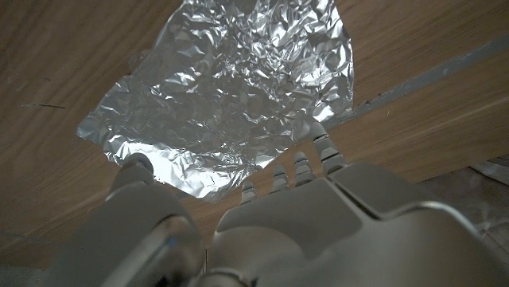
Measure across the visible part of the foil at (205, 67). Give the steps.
Real size ≈ 18.8 cm
Edge pixels: (170, 17), (270, 161)
Size in pixels = √((270 - 170)² + (161 - 17)²) = 175 px
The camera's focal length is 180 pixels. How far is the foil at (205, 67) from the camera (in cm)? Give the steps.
Depth = focal length × real size / size in pixels = 180 × 18.8 / 175 = 19.3 cm
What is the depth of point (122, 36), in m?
0.144
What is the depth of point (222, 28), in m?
0.148
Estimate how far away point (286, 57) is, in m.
0.168
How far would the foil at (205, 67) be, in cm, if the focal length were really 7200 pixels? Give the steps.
Depth = focal length × real size / size in pixels = 7200 × 18.8 / 175 = 773.5 cm
